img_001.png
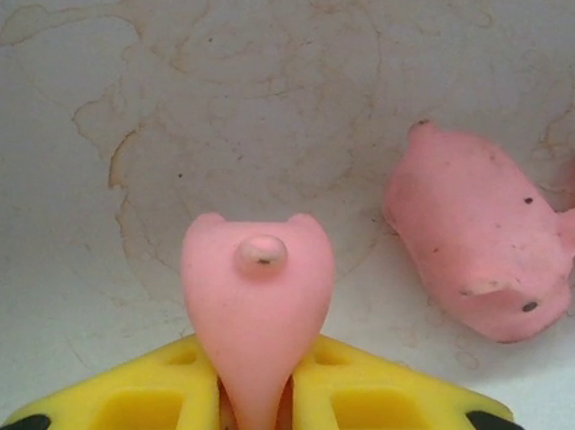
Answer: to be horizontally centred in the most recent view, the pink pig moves left.
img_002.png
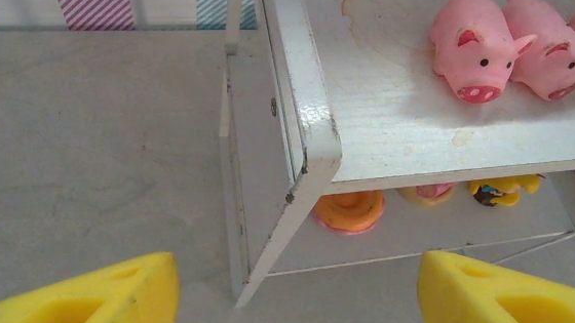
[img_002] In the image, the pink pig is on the right.
